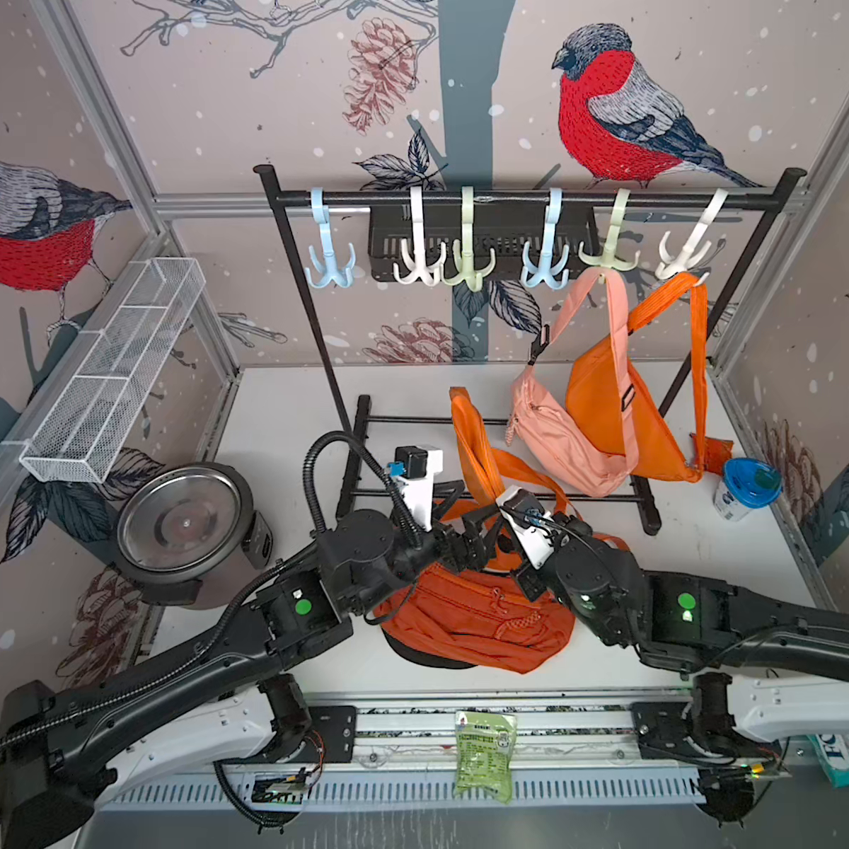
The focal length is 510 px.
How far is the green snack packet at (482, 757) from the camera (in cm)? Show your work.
Endpoints: (454, 756), (511, 758)
Real size ~ 8.0 cm
Size in pixels = sqrt((511 - 454)**2 + (758 - 756)**2) = 57 px
Distance = focal length * real size / size in pixels = 510 * 8.0 / 57 = 71.6 cm
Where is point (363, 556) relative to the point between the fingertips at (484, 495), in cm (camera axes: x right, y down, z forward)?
-12.5, 2.7, -17.5
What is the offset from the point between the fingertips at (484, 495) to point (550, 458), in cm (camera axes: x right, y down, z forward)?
14.1, -1.8, 29.1
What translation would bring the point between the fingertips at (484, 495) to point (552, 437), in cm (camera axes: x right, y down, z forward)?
14.3, -5.7, 28.7
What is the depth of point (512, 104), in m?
0.862
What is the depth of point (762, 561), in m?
0.919
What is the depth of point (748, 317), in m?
1.158
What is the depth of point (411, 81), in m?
0.830
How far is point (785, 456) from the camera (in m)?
1.033
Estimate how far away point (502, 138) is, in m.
0.896
